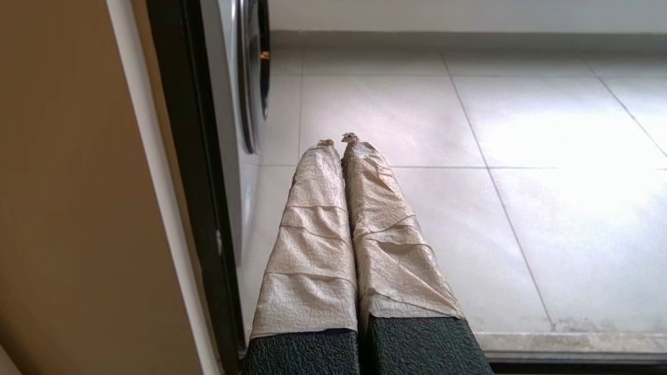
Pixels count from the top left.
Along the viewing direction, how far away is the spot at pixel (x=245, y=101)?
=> 1073 mm
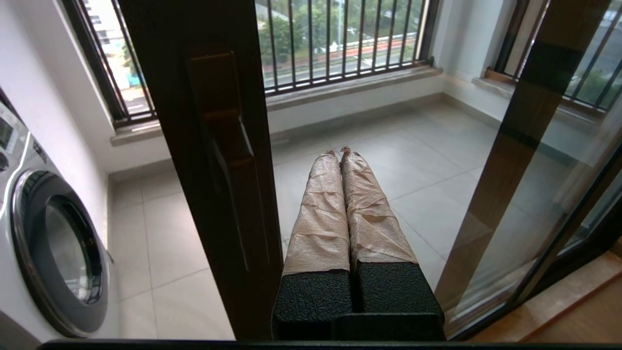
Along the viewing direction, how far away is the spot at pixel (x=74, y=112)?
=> 1554 mm
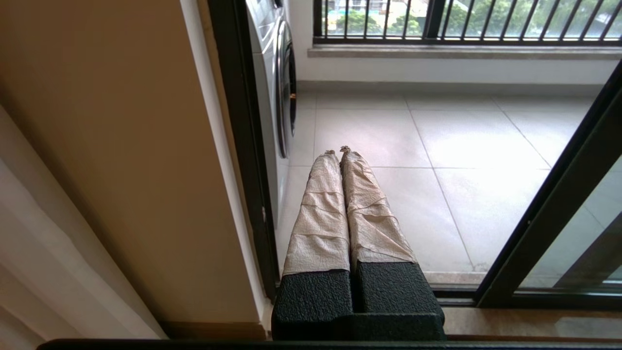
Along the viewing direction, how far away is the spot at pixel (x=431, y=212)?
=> 1354 mm
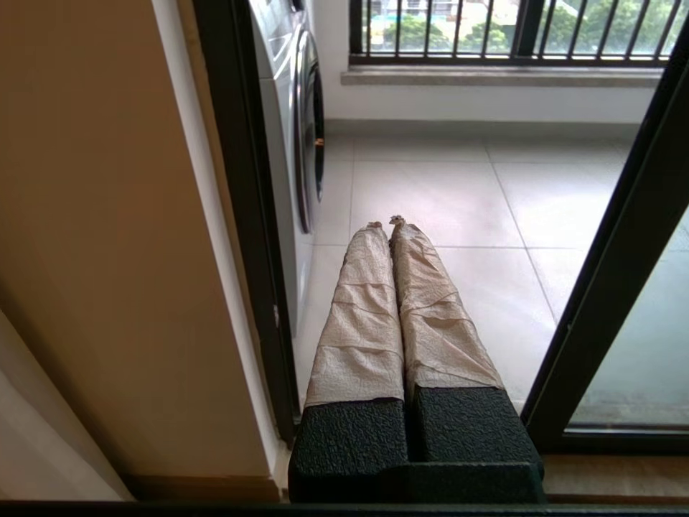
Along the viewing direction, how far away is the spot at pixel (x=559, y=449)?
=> 998 mm
